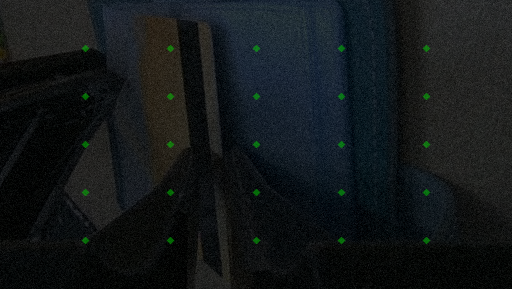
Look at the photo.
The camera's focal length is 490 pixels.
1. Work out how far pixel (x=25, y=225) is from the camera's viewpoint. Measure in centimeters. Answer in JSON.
{"answer_cm": 19.1}
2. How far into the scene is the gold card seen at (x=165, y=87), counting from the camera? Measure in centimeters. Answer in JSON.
{"answer_cm": 16.6}
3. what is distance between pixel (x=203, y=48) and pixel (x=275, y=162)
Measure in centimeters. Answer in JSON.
{"answer_cm": 4.0}
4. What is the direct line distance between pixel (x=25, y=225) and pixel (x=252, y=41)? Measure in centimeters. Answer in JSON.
{"answer_cm": 12.7}
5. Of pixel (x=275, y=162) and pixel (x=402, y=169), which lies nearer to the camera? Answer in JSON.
{"answer": "pixel (x=402, y=169)"}
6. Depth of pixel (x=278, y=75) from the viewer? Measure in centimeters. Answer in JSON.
{"answer_cm": 12.3}
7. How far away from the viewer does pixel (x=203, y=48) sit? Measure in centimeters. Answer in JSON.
{"answer_cm": 14.2}
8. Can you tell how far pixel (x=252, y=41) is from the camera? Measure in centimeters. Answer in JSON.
{"answer_cm": 12.7}
